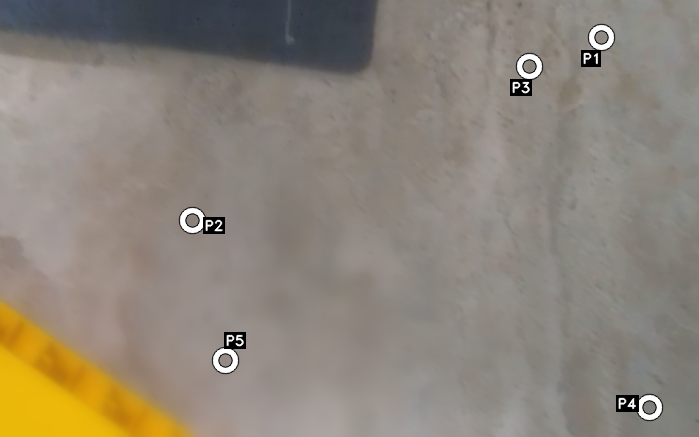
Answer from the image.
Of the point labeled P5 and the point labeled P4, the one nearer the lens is the point labeled P5.
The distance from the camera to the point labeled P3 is 12.7 centimetres.
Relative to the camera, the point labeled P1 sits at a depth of 13.0 centimetres.
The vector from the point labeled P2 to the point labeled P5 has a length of 2.9 centimetres.
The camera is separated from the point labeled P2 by 11.6 centimetres.
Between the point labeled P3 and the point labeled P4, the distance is 7.3 centimetres.
